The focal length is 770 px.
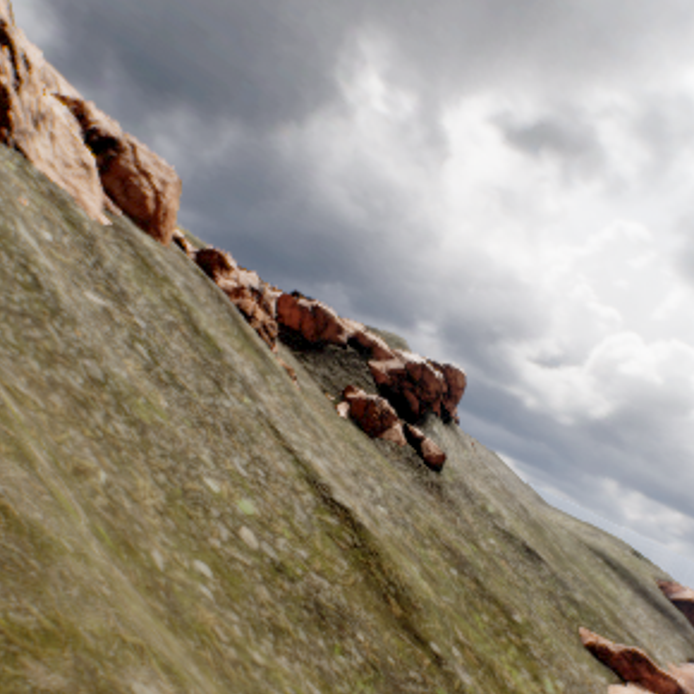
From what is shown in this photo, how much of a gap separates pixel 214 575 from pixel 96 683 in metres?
16.4

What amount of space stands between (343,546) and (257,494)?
6.85 m

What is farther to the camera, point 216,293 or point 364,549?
point 216,293

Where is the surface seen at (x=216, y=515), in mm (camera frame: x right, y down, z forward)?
(-6049, 8268, 36719)

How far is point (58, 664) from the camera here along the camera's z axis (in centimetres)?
1578

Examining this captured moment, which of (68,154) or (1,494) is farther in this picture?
(68,154)

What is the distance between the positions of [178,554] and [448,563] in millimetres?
35737

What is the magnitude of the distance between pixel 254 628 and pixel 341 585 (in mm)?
10524

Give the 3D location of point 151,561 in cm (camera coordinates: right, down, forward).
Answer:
(-708, 810, 2856)

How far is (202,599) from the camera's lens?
98.0 ft

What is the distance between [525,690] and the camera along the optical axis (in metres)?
49.8

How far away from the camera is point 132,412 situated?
36859 millimetres

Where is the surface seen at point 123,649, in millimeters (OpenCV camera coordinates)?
(-5343, 7437, 18506)

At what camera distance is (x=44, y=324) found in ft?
116

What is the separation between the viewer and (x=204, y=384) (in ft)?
158

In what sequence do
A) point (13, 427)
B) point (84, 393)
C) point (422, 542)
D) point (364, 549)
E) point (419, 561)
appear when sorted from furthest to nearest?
point (422, 542), point (419, 561), point (364, 549), point (84, 393), point (13, 427)

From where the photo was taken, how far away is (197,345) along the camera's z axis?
5182 centimetres

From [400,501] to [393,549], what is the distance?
1516 centimetres

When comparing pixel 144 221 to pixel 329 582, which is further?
pixel 144 221

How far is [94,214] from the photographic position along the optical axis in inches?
2166

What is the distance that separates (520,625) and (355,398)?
95.8 feet

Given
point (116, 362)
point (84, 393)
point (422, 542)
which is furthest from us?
point (422, 542)

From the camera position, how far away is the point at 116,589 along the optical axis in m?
21.3
